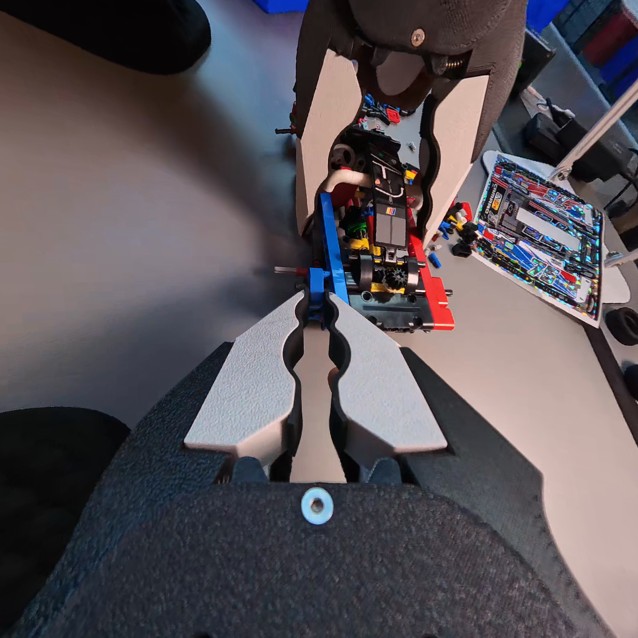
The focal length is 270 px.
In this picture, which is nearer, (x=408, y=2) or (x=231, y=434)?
(x=231, y=434)

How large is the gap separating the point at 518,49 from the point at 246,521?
214 millimetres

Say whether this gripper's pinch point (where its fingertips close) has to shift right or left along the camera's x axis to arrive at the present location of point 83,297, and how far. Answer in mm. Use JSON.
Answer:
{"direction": "left", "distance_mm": 140}

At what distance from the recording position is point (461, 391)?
0.215 metres

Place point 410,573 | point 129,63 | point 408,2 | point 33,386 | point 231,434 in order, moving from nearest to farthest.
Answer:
point 410,573 → point 231,434 → point 408,2 → point 33,386 → point 129,63

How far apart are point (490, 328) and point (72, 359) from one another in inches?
12.31

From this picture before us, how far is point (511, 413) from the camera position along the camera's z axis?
0.222 m

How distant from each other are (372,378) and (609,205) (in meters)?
0.597

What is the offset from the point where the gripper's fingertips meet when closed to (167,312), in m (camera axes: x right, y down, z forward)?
(-0.097, 0.010, 0.018)

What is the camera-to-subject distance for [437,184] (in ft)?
0.551

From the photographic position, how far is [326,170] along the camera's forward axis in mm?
165

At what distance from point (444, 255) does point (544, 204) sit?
192 mm

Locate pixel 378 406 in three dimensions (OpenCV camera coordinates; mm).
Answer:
(16, 24, 73)

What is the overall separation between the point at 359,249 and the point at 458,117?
8.7 centimetres

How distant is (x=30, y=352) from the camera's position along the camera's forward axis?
0.143 metres

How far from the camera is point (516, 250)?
0.300 metres

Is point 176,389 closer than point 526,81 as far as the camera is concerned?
Yes

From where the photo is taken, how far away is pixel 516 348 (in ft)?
0.822

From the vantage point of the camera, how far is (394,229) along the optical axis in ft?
0.557

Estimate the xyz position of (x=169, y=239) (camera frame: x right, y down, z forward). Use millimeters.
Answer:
(-105, -56, 189)

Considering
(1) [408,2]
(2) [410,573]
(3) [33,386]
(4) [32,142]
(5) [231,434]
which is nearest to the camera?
(2) [410,573]

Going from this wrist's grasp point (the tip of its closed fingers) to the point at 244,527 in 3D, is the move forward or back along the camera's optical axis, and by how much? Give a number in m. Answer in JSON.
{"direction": "back", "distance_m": 0.106}

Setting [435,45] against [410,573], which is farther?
[435,45]

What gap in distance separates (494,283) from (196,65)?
0.367 metres

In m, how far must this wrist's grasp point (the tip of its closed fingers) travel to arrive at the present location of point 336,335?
0.055

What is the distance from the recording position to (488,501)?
0.054 meters

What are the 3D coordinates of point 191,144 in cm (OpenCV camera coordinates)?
(-10.7, -14.7, 22.5)
